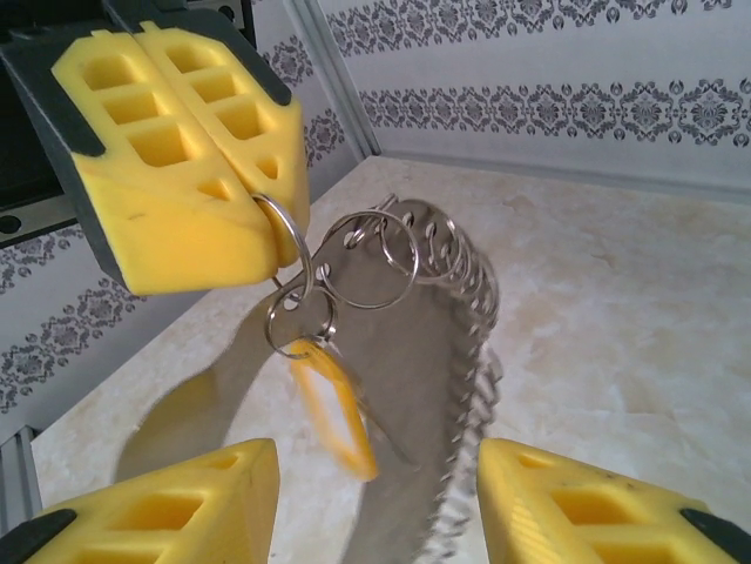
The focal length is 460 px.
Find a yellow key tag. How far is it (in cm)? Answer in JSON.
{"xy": [330, 396], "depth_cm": 10.9}
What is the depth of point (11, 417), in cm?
65.6
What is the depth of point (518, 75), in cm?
58.7
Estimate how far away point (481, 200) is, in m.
0.630
